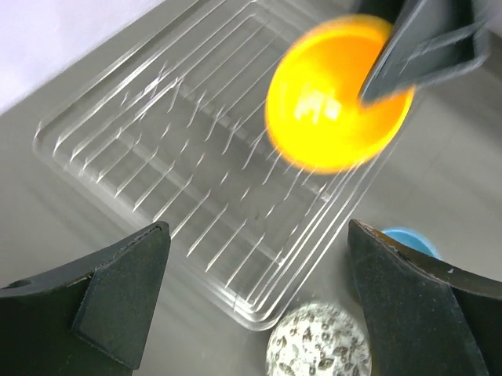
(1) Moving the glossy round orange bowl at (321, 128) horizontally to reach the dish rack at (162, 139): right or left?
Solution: Left
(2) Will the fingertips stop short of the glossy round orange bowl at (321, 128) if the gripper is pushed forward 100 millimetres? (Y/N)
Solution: Y
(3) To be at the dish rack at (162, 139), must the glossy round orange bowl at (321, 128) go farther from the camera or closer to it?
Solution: Farther
